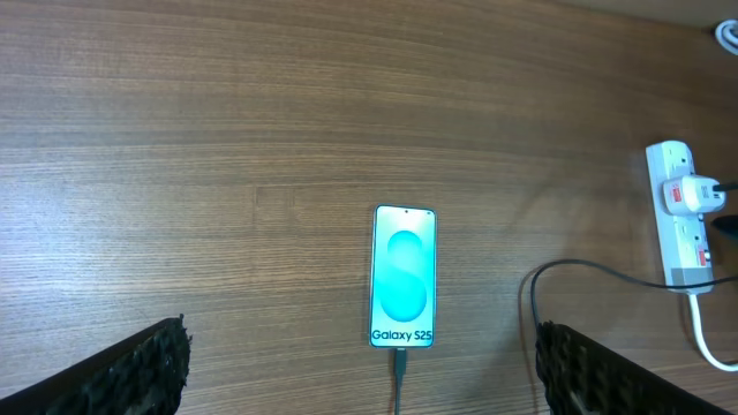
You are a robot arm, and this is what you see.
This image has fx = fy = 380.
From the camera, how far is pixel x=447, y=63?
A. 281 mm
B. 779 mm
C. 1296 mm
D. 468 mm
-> D.
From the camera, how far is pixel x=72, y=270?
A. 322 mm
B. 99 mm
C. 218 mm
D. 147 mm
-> A.
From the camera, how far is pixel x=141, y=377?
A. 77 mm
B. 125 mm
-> A.
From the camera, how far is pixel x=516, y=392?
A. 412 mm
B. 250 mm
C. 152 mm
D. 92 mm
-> A.
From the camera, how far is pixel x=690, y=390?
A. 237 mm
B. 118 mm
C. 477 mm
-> C.
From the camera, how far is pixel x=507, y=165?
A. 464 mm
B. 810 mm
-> A.
